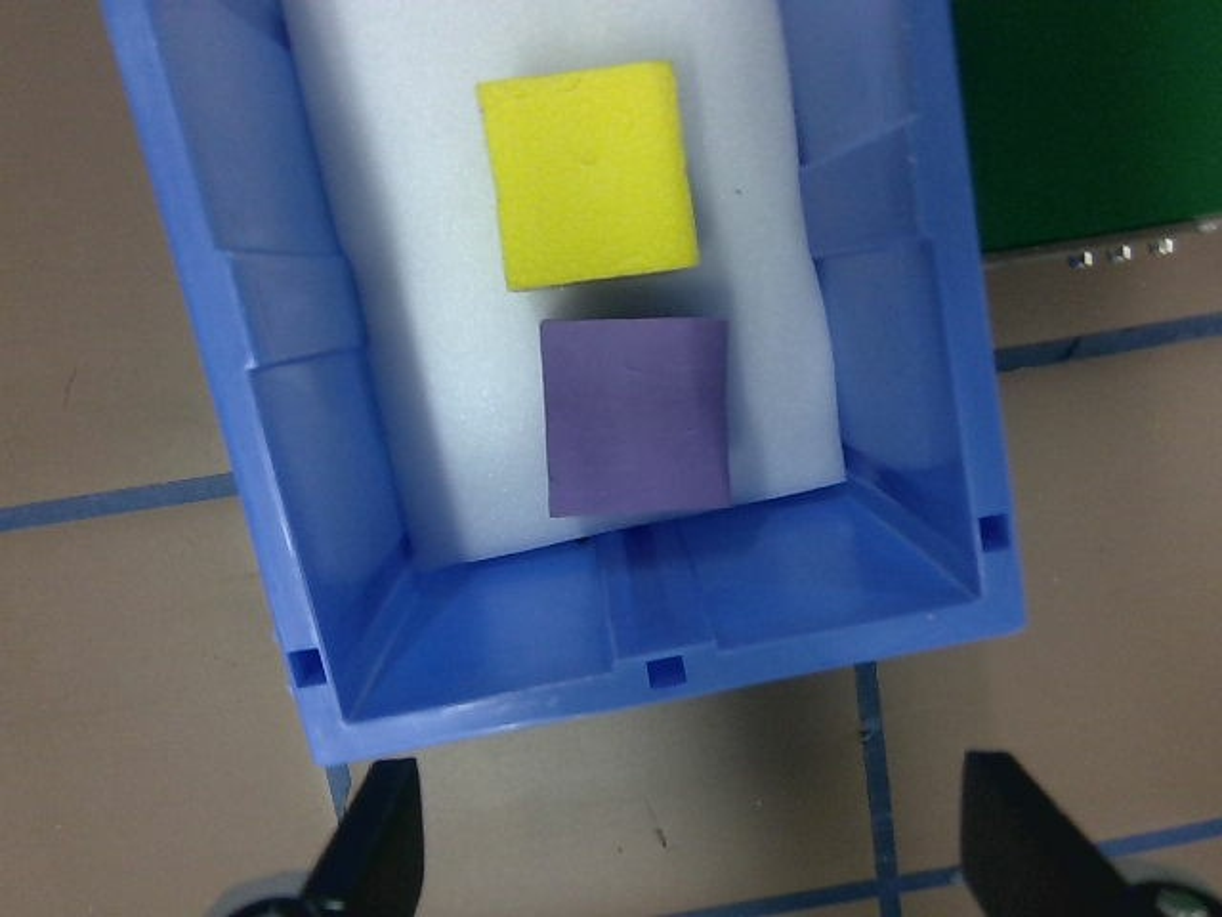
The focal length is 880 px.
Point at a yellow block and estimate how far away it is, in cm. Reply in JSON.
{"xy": [587, 142], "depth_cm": 25.8}
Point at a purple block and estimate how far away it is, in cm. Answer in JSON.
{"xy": [634, 386], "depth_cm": 27.4}
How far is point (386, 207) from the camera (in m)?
0.315
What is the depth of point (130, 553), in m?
0.372
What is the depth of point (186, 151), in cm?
21.7
